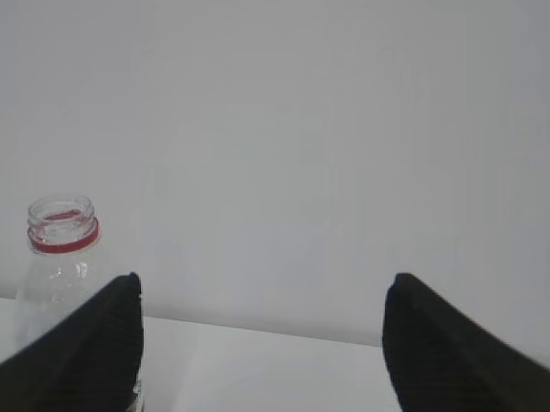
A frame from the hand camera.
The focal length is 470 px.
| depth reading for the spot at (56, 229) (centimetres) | 21.1 |
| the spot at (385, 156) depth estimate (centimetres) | 38.0 |
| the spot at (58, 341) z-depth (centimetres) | 8.2 |
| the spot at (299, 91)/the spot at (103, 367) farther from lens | spot at (299, 91) |
